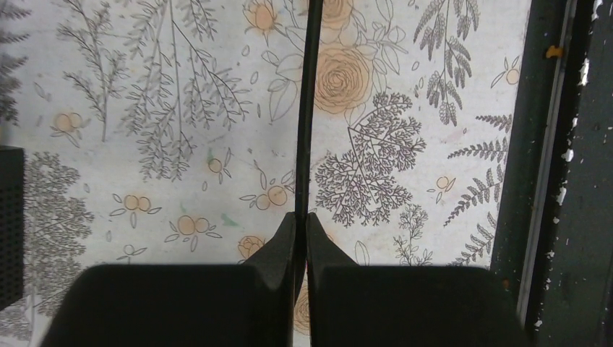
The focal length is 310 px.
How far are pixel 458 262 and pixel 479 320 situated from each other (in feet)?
0.630

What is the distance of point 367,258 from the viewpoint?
0.200 meters

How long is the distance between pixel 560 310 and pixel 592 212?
0.068 m

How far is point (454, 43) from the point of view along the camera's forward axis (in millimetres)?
178

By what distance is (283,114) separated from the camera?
0.605 ft

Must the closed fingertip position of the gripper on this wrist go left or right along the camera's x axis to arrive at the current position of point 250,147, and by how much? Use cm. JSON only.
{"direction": "left", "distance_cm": 3.2}

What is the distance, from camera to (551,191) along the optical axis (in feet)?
0.638

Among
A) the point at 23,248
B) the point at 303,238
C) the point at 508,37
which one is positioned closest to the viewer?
the point at 303,238

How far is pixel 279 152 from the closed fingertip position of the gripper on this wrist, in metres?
0.053

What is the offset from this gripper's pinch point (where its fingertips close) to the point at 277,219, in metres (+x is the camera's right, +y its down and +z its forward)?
(-0.017, 0.008, 0.046)

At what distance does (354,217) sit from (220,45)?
0.130 metres

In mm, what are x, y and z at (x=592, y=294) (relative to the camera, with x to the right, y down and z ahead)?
(186, 77, 202)

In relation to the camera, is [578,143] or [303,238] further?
[578,143]

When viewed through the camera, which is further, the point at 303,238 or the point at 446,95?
the point at 446,95

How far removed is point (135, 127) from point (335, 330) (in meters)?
0.193

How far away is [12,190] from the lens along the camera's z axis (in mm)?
184

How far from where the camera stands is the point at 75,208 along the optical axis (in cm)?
19.3

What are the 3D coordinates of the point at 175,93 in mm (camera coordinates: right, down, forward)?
(-78, -49, 182)

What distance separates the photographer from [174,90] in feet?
0.596

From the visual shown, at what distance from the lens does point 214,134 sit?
186mm

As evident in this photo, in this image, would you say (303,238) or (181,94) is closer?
(303,238)

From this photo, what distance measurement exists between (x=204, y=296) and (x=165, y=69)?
180mm

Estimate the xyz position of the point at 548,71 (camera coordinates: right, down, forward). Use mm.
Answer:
(145, -64, 185)

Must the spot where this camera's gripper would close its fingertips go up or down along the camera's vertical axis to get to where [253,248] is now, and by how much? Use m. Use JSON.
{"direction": "down", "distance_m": 0.027}

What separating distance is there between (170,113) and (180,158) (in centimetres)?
2.8

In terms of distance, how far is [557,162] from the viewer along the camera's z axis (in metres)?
0.191

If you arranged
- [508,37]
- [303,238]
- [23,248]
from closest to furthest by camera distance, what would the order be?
1. [303,238]
2. [508,37]
3. [23,248]
